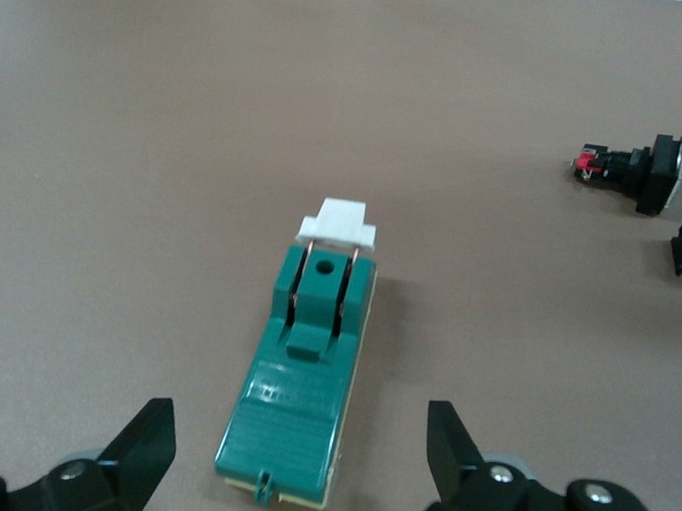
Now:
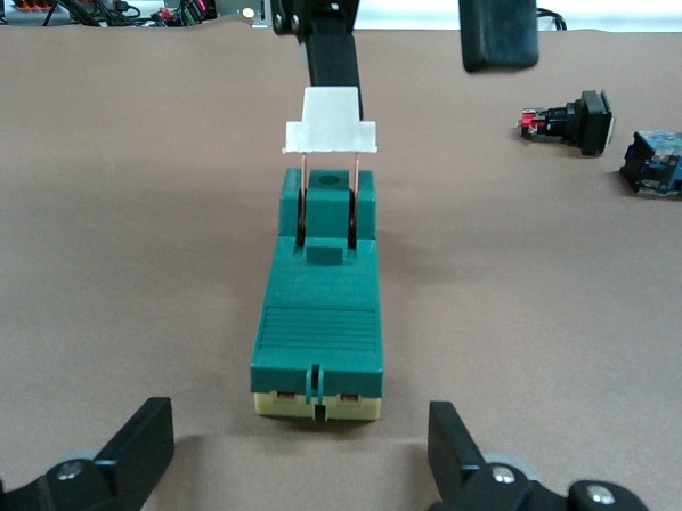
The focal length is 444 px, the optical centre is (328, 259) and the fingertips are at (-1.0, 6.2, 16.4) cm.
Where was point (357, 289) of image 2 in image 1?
[324, 393]
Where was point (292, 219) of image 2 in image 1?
[283, 305]
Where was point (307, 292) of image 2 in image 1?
[279, 389]
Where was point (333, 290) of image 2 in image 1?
[302, 391]
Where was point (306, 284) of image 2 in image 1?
[280, 380]
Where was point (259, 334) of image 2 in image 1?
[229, 429]
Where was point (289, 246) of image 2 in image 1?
[276, 331]
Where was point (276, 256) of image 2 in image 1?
[262, 341]
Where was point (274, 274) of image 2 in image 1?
[254, 363]
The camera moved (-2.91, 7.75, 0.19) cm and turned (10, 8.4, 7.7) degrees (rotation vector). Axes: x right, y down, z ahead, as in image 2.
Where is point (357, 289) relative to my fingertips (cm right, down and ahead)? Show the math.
Match in image 1: (324, 393)
Lens distortion: small
With the camera's turn undone = (324, 393) rotated by (-10, -8.4, -7.7) degrees = (281, 489)
Parallax in y = 489 - 289 = 200 px
Pixels from centre = 489 - 259 = 230 px
Depth = (focal length × move down - pixels from centre × move ahead) / parallax = (444 × 7.75 - 230 × 0.19) / 200 = (3441 - 43.7) / 200 = 3397.3 / 200 = 17.0 cm
Right of the camera = (x - centre x) × depth / focal length = (357 - 328) × 17.0 / 444 = 1.1 cm
Down from the camera = (y - centre y) × depth / focal length = (289 - 259) × 17.0 / 444 = 1.1 cm
Offset = (right, down, depth) - fingertips = (1.1, 1.1, 17.0) - (-1.0, 6.2, 16.4) = (2.1, -5.1, 0.6) cm
Between the fingers? no
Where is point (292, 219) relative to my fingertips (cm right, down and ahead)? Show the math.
Match in image 1: (283, 305)
Lens distortion: small
With the camera's turn undone = (283, 305) rotated by (-10, -8.4, -7.7) degrees = (225, 398)
Parallax in y = 398 - 219 = 179 px
Pixels from centre = 398 - 259 = 139 px
Depth = (focal length × move down - pixels from centre × move ahead) / parallax = (444 × 7.75 - 139 × 0.19) / 179 = (3441 - 26.41) / 179 = 3414.59 / 179 = 19.1 cm
Right of the camera = (x - centre x) × depth / focal length = (292 - 328) × 19.1 / 444 = -1.5 cm
Down from the camera = (y - centre y) × depth / focal length = (219 - 259) × 19.1 / 444 = -1.7 cm
Offset = (right, down, depth) - fingertips = (-1.5, -1.7, 19.1) - (-1.0, 6.2, 16.4) = (-0.5, -7.9, 2.7) cm
Between the fingers? no
